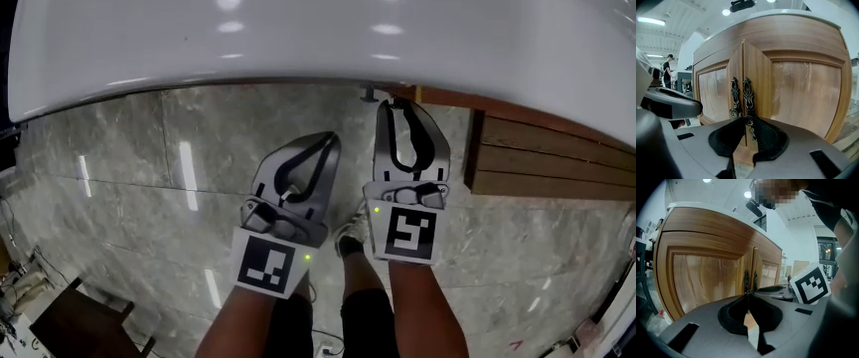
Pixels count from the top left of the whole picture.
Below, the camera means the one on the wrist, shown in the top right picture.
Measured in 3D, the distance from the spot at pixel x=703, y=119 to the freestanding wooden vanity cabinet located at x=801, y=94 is 36.3 cm.
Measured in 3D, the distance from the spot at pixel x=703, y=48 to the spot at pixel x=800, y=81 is 32.5 cm.
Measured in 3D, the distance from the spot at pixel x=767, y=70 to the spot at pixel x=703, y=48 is 26.3 cm.
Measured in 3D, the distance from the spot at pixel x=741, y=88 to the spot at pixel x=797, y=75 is 11.5 cm.
